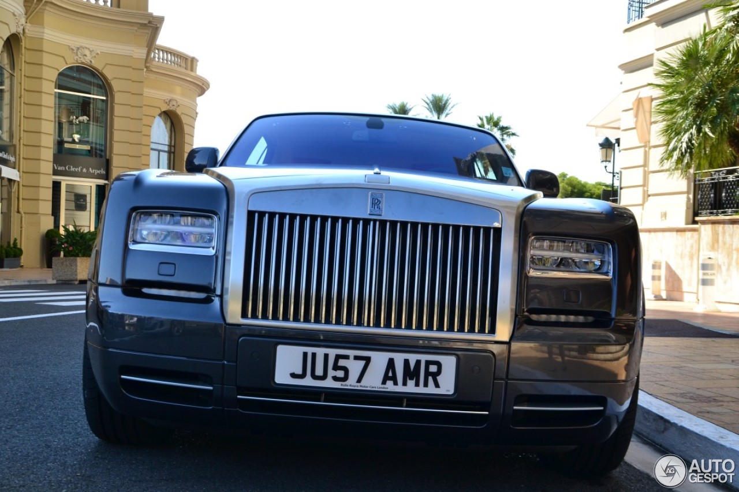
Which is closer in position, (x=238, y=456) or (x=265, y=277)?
(x=265, y=277)

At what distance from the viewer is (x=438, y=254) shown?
292 centimetres

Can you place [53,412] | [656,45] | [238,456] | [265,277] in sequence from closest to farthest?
[265,277] → [238,456] → [53,412] → [656,45]

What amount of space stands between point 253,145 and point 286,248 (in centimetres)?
161

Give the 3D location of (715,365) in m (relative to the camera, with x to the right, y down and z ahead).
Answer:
(2.83, 0.98, 6.97)

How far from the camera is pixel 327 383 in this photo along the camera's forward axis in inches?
112

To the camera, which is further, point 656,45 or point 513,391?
point 656,45

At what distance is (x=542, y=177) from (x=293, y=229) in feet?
6.20

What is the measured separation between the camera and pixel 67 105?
25500 millimetres

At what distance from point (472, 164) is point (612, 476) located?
1.70 m

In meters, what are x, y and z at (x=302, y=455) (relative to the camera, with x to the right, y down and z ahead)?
(-0.27, 0.86, 3.49)

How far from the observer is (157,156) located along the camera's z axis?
3181cm

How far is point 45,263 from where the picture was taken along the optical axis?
24109mm

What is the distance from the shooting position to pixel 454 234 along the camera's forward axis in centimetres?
295

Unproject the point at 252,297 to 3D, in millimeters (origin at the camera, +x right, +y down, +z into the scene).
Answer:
(-399, 176, 2885)

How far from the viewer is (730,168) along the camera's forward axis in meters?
15.3

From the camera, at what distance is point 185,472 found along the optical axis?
3166mm

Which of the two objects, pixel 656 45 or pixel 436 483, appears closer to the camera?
pixel 436 483

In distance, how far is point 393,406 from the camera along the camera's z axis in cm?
287

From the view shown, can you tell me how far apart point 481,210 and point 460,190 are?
127 mm

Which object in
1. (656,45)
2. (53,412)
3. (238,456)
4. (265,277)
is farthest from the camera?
(656,45)

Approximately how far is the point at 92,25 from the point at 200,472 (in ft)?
82.0

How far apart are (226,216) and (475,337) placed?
96 centimetres
